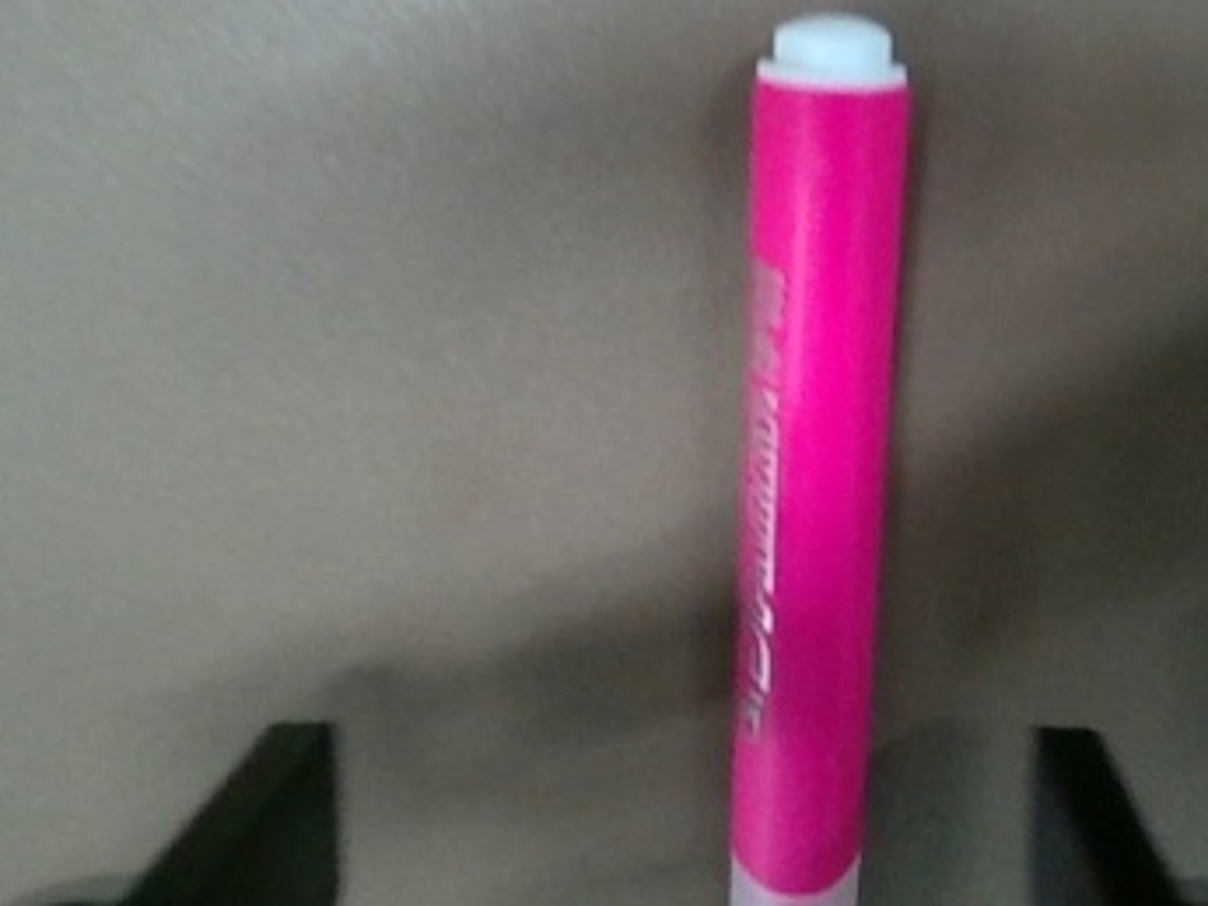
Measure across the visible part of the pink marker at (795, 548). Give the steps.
Real size ≈ 1.4 cm
Edges: (742, 547), (878, 552)
Size in the image = sqrt((878 - 742)^2 + (552 - 547)^2) = 136 px
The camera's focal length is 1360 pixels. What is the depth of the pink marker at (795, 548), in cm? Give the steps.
Distance = focal length * real size / size in the image = 1360 * 1.4 / 136 = 14.0 cm
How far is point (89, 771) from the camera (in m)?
0.166
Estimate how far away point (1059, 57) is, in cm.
14.3
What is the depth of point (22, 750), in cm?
16.6
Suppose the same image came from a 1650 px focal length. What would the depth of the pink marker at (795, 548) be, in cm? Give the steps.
Distance = focal length * real size / size in the image = 1650 * 1.4 / 136 = 17.0 cm
